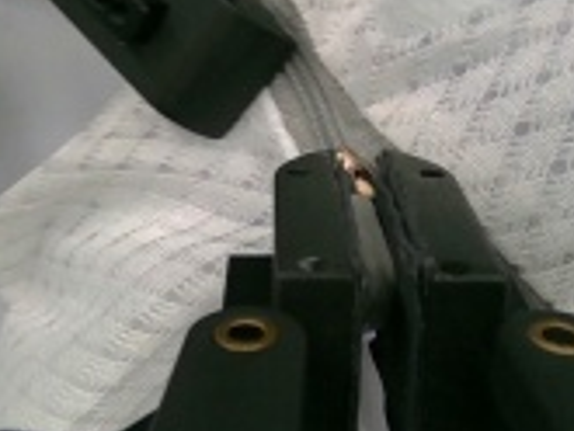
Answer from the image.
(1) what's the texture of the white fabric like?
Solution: woven and lacy, with small holes
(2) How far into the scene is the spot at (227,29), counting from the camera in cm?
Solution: 11.7 cm.
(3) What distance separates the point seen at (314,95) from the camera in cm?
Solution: 12.3 cm.
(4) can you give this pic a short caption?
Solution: robot gripper pinching a grey strip
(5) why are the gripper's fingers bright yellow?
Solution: they're actually black, not yellow.
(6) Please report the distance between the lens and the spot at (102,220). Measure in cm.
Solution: 15.1 cm.
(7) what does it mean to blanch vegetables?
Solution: boil briefly, then cool in ice water
